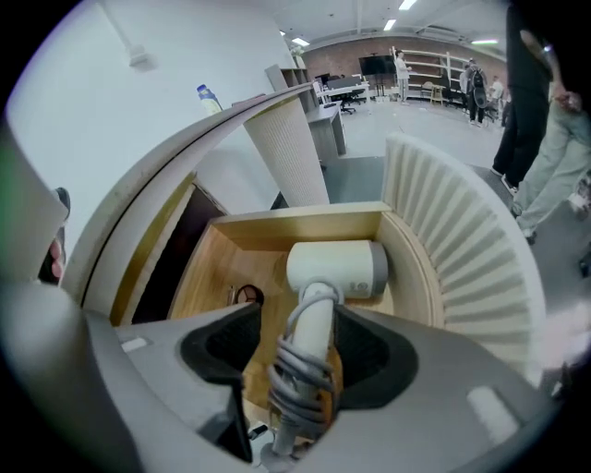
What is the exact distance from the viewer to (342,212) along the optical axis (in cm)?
14.6

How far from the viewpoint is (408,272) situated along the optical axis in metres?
0.110

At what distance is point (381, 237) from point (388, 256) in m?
0.024

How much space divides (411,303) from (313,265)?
0.109 metres

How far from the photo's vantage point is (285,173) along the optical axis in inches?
25.71

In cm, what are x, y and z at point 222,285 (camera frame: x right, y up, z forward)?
(-14.8, -9.8, 24.6)

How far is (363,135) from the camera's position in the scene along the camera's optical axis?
6.374 ft

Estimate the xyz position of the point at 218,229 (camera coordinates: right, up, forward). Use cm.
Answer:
(-14.6, 1.1, 23.8)

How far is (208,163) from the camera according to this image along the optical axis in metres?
0.645

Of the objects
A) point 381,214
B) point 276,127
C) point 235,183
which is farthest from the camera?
point 235,183

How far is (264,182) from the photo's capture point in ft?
3.503

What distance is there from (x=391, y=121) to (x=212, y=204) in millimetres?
3597

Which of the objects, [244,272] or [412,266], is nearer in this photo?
[412,266]

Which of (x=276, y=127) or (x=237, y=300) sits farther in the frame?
(x=276, y=127)

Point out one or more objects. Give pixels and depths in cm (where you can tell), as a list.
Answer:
- drawer (462, 249)
- white hair dryer (337, 267): 14.4 cm

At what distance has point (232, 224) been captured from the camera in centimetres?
21.4

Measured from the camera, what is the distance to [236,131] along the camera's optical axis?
0.764 m

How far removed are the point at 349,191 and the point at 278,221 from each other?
1068mm
